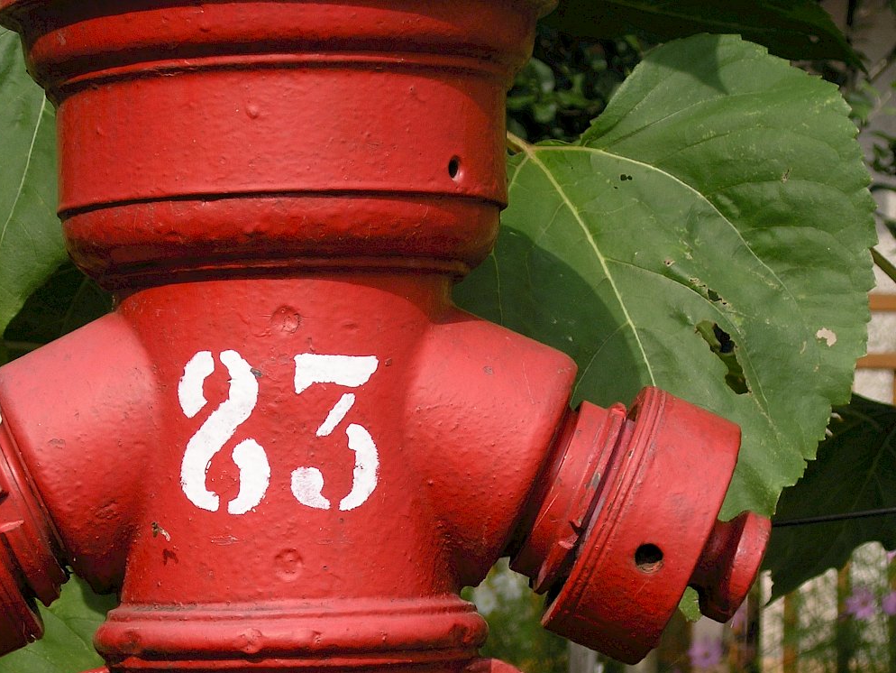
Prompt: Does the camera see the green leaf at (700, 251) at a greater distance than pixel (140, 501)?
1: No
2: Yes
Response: 2

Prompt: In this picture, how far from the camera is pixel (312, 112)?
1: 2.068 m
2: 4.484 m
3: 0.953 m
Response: 3

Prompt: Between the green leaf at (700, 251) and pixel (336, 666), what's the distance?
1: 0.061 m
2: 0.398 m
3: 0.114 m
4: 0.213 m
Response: 2

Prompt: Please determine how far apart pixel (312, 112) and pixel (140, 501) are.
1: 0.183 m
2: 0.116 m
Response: 1

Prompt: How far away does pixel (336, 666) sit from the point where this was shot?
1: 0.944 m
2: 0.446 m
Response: 1

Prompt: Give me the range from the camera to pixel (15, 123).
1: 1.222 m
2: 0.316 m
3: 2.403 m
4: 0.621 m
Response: 1

